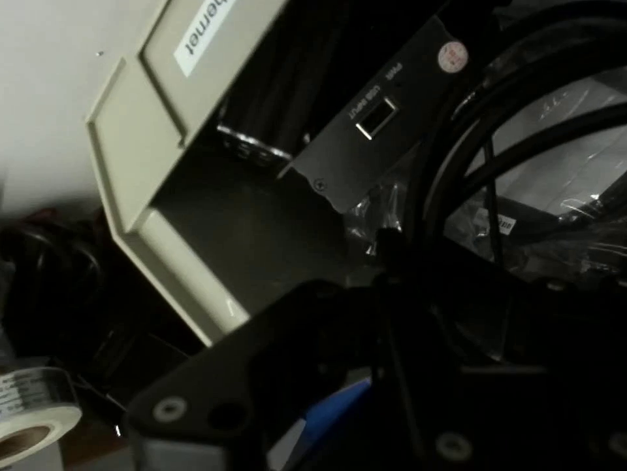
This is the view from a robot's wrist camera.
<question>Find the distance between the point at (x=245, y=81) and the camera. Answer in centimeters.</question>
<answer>About 17 cm.</answer>
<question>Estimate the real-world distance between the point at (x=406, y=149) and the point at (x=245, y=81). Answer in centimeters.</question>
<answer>Roughly 7 cm.</answer>
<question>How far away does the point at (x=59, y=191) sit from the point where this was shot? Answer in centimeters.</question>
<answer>29 cm or so.</answer>
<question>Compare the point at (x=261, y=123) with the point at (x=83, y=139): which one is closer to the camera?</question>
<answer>The point at (x=261, y=123).</answer>
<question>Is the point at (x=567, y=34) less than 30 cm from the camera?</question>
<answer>Yes.</answer>
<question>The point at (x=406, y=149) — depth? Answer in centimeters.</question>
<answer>That's 19 cm.</answer>
